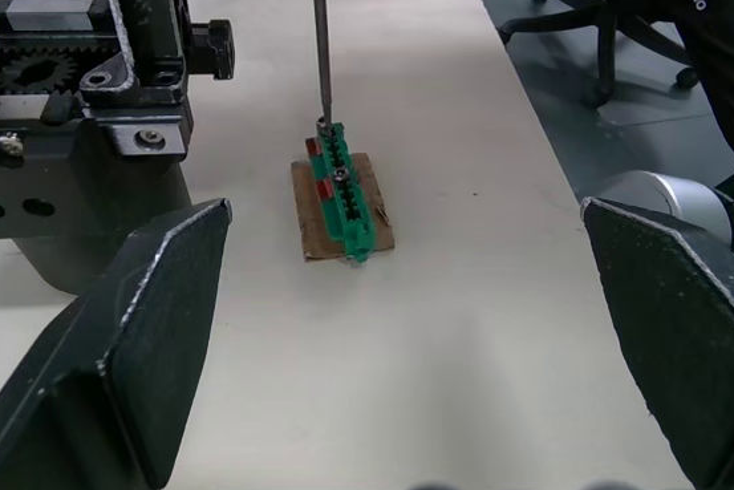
How far away from the viewer does the green block at pixel (348,218) sit? Answer in mm. 154
Width of the green block at pixel (348,218) please. Answer in mm. 14
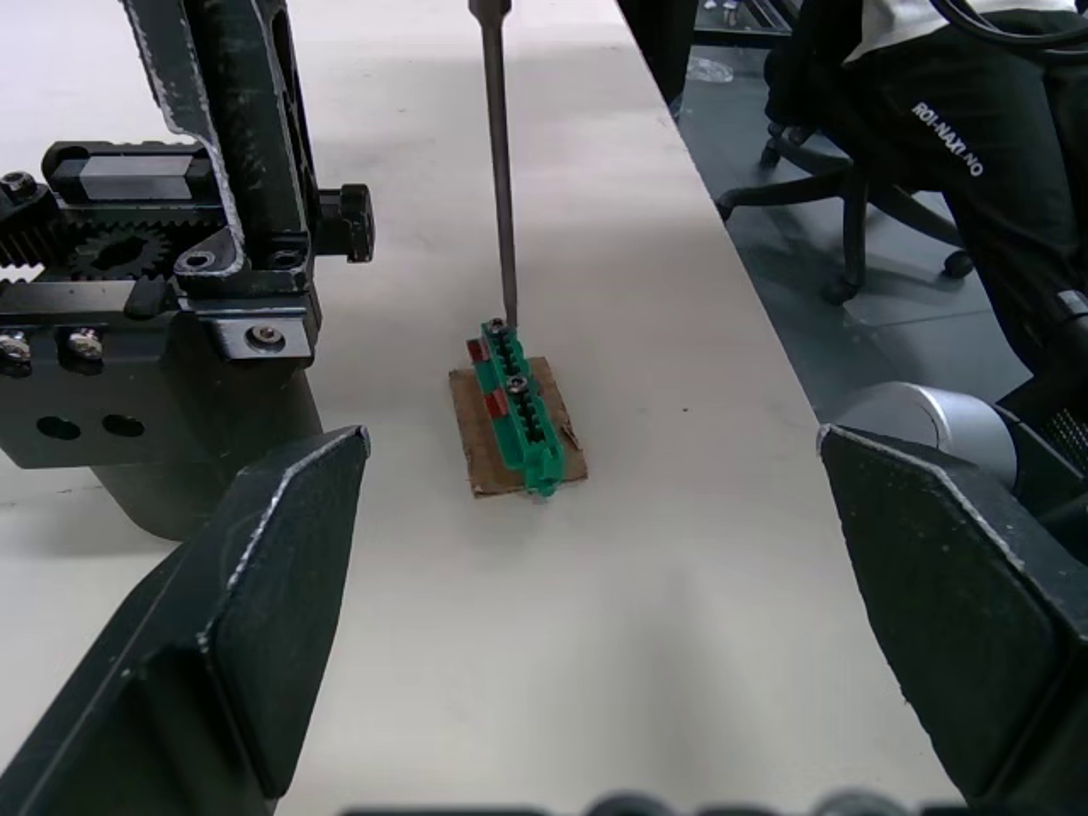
How far away from the viewer does the green block at pixel (527,437) sit? Answer in mm. 152
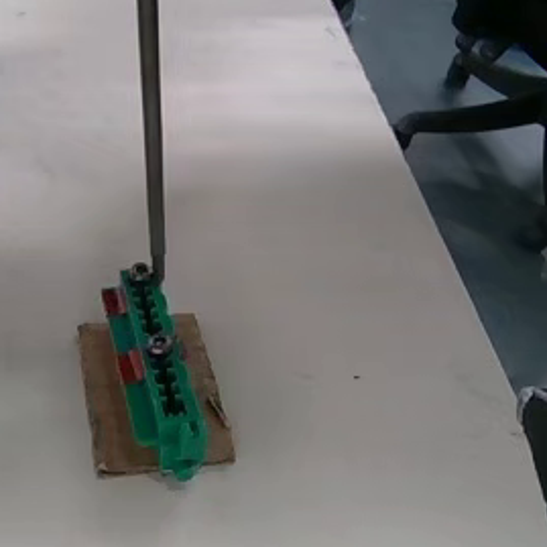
How far away from the viewer does the green block at pixel (165,417) sit? Answer in mm. 148
